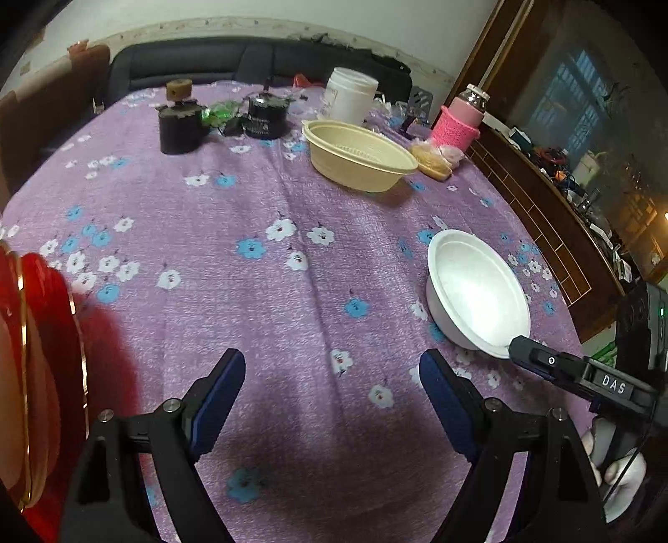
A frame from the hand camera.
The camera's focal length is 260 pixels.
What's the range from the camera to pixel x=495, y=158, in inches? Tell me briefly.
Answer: Pixel x=495, y=158 has a depth from the camera of 36.3 in.
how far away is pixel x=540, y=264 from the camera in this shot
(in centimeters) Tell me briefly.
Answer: The estimated depth of pixel x=540, y=264 from the camera is 33.7 cm.
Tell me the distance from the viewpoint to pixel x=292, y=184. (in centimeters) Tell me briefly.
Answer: Seen from the camera, pixel x=292, y=184 lies at a depth of 25.8 cm.
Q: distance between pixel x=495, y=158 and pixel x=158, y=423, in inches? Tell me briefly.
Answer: distance from pixel x=495, y=158 to pixel x=158, y=423 is roughly 52.7 in
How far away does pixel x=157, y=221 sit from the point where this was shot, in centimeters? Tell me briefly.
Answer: Pixel x=157, y=221 has a depth from the camera of 18.5 cm.
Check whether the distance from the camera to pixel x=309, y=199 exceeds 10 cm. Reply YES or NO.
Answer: YES
